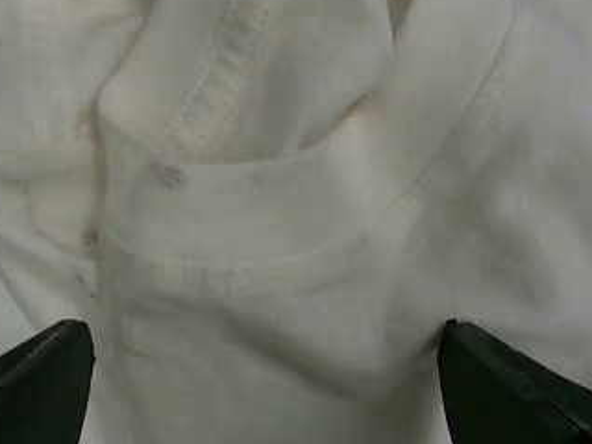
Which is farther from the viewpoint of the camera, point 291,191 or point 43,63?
point 43,63

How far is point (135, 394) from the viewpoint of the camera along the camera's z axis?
0.17m

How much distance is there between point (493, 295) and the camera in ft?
0.51

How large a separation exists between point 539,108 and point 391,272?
0.148 feet

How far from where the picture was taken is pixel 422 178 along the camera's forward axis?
15.6cm

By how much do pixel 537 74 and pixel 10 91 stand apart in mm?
121

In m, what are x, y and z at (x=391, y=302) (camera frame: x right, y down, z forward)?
(0.020, 0.017, 0.159)

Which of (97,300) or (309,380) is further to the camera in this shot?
(97,300)

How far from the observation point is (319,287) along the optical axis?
0.511 feet

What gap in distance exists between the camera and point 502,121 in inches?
5.95

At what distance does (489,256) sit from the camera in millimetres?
155

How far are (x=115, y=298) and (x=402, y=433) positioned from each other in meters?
0.07

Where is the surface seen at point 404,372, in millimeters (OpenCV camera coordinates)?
(24, 33, 160)

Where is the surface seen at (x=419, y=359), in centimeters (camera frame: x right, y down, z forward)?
(2.7, 3.0, 16.0)

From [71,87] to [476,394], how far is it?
12.0cm

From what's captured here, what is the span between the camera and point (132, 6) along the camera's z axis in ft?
0.60

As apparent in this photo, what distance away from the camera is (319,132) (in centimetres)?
15.4

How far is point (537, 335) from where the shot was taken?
15.3cm

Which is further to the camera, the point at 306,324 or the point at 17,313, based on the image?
the point at 17,313

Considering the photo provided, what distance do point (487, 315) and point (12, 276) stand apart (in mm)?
113
